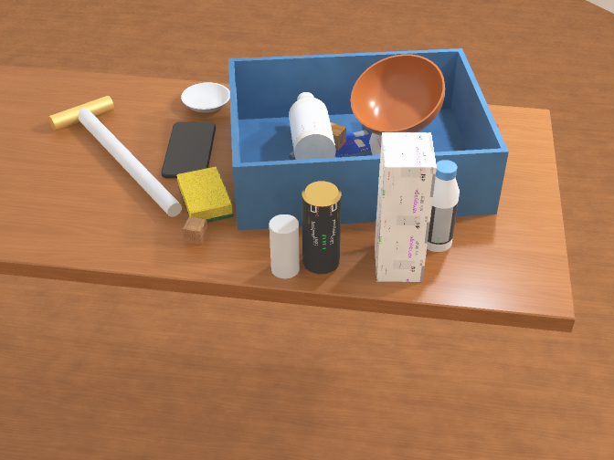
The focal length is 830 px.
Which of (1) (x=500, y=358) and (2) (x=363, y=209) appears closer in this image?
(2) (x=363, y=209)

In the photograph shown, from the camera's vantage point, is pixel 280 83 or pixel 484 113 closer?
pixel 484 113

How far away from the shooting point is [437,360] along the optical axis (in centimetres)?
216.9

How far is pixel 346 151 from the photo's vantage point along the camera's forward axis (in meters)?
1.404

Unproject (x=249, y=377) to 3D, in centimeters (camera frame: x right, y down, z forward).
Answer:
(-14.6, 37.7, 213.6)

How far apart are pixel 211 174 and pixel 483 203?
1.397 ft

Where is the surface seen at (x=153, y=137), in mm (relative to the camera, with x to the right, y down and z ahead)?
(-263, -159, 1442)

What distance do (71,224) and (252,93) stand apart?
386mm

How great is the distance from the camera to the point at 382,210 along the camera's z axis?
3.572 ft

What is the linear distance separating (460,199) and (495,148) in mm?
93

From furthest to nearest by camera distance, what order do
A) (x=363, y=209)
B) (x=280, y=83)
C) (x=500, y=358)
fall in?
1. (x=500, y=358)
2. (x=280, y=83)
3. (x=363, y=209)

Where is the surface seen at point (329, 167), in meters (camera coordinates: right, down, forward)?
(0.032, -0.090, 1.196)

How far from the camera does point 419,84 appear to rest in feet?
4.456

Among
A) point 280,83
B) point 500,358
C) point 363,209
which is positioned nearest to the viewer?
point 363,209

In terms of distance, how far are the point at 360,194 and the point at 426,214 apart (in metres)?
0.166

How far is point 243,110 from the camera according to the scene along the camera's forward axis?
1464 millimetres

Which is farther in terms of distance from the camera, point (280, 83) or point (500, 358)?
point (500, 358)

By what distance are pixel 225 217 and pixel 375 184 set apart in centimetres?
23.7

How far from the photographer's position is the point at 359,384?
2115 millimetres

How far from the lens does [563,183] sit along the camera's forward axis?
8.920 ft

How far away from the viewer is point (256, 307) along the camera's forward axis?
2318 millimetres

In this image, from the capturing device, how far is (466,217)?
50.38 inches

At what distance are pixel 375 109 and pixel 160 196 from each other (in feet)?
1.231
